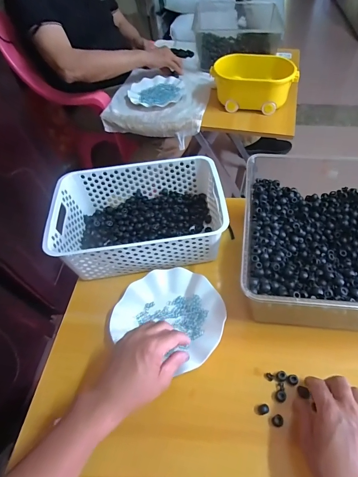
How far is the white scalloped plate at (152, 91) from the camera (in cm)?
96.0
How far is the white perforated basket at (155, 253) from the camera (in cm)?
57.9
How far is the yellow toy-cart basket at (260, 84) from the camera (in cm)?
89.9
